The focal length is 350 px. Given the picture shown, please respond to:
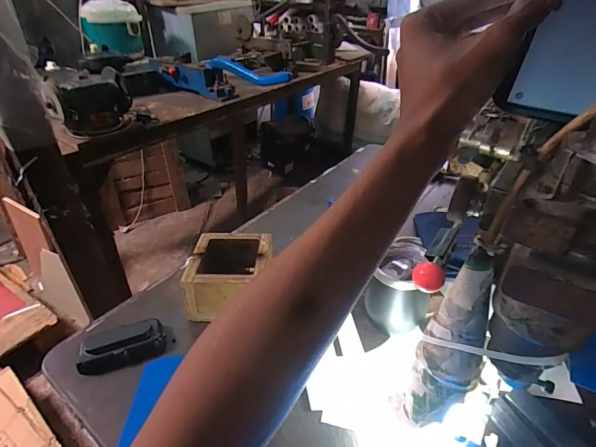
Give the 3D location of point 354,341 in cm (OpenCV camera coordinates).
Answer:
(8.1, 16.8, 49.7)

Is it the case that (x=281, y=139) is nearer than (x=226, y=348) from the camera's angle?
No

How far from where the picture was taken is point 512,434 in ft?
1.286

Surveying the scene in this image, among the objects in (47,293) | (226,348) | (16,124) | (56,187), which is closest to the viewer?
(226,348)

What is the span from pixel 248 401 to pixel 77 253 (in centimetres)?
111.9

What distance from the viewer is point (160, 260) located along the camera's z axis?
1.896 m

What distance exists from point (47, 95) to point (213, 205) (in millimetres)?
1461

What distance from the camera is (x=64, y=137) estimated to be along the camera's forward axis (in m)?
1.086

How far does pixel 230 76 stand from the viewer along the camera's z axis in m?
1.871

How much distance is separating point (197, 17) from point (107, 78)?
4.145 ft

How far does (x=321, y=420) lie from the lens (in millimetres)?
408

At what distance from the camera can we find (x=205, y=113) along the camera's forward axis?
57.41 inches

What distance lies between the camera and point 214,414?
0.548 feet

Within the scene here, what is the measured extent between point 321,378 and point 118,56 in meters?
1.675

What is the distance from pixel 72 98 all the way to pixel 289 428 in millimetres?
1151

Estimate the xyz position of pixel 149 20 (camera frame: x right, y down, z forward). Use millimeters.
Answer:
(-976, -1336, 2303)

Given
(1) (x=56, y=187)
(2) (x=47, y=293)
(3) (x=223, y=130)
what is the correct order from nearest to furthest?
1. (1) (x=56, y=187)
2. (2) (x=47, y=293)
3. (3) (x=223, y=130)

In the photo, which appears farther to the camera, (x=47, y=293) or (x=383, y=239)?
(x=47, y=293)

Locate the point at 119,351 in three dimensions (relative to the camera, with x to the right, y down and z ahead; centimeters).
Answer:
(-24.0, 17.2, 46.8)

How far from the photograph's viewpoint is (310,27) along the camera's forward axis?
234.5 cm

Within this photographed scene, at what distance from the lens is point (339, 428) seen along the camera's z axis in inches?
15.67

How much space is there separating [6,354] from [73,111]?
0.922 meters

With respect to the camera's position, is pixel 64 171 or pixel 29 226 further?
pixel 29 226
